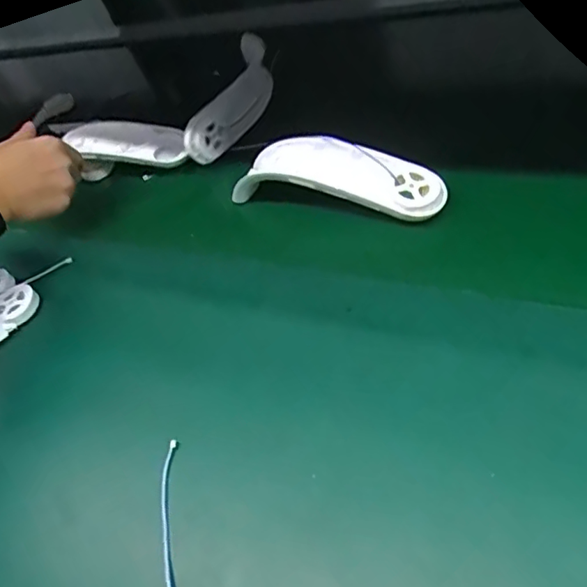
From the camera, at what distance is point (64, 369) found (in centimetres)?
50.5

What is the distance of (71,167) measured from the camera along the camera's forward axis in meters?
0.581

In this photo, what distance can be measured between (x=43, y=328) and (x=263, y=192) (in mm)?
243

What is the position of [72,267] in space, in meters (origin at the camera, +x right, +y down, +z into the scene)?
(-0.221, -0.026, 0.551)

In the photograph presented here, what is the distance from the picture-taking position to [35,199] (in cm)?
52.0

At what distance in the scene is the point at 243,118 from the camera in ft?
1.948

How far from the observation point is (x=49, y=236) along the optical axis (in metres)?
0.588

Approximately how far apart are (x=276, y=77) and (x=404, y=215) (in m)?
0.283

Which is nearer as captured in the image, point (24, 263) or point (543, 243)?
point (543, 243)

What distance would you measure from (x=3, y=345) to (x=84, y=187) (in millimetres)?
204

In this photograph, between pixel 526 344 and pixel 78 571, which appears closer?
pixel 526 344

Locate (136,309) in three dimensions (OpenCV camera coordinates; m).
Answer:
(-0.141, 0.015, 0.498)

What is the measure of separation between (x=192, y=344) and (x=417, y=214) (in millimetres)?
218

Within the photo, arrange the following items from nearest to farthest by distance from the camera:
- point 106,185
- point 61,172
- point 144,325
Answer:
point 144,325 < point 61,172 < point 106,185

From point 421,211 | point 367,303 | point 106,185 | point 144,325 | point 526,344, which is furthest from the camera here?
point 106,185

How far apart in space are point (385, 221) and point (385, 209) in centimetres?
2.0

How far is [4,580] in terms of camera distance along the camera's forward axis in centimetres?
50.5

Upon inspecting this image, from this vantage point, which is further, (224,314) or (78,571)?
(78,571)

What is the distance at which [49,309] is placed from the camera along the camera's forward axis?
1.721ft

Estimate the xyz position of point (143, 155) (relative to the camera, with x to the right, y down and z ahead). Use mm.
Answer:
(-163, -150, 603)

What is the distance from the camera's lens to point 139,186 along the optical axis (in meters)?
0.612

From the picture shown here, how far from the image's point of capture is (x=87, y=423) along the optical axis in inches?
19.58
